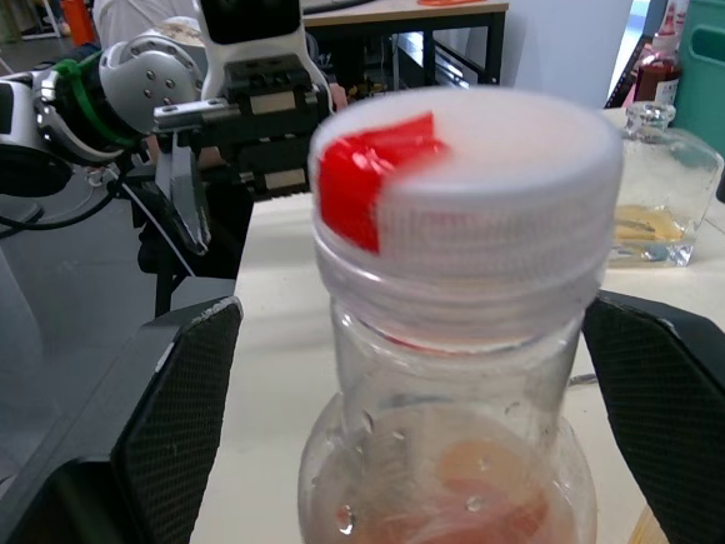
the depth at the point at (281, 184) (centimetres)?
Estimated at 22.8 cm.
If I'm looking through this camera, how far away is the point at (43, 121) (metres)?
Roughly 0.305 m.
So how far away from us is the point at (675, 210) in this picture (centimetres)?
Depth: 34.4 cm.
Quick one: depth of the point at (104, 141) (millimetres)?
Around 323 mm.
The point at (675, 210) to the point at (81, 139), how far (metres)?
Straight line: 0.408 m.
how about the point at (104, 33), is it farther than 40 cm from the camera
yes
